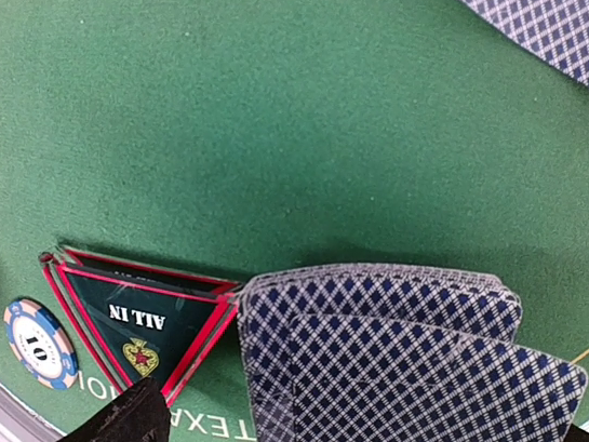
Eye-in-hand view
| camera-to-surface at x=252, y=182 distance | 8.7 cm. |
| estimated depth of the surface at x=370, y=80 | 7.7 cm. |
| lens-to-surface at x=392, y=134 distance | 7.9 cm. |
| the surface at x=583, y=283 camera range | 8.0 cm. |
